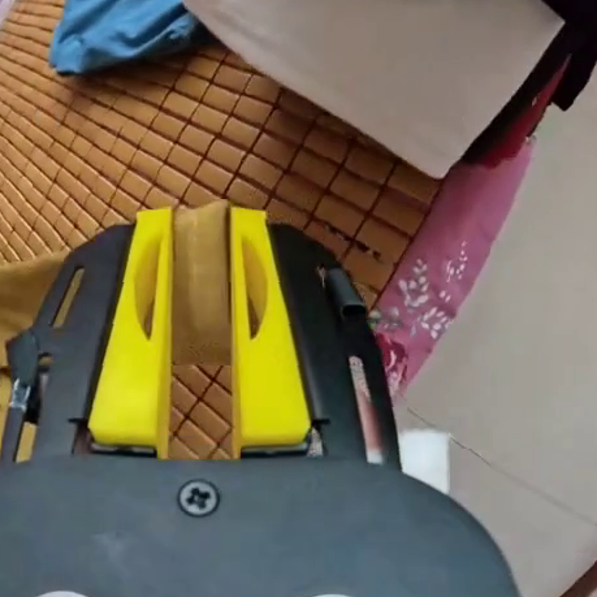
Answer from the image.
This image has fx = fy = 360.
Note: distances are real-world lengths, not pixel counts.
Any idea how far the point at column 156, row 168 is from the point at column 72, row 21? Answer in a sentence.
From the point at column 156, row 168 to the point at column 72, row 21 it is 241 mm.
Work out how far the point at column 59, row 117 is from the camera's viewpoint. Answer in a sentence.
The point at column 59, row 117 is at a depth of 380 mm.
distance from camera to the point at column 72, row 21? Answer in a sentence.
From the viewpoint of this photo, the point at column 72, row 21 is 298 mm away.
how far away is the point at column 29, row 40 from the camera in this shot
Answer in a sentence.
The depth of the point at column 29, row 40 is 397 mm.
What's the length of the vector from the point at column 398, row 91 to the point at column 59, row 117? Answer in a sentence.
The segment joining the point at column 398, row 91 and the point at column 59, row 117 has a length of 457 mm.
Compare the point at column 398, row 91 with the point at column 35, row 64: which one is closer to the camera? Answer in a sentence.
Of the point at column 398, row 91 and the point at column 35, row 64, the shallower in depth is the point at column 398, row 91.
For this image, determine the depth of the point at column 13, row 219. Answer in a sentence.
The scene depth at the point at column 13, row 219 is 409 mm.
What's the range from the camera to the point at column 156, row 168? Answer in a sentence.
Looking through the camera, the point at column 156, row 168 is about 340 mm away.
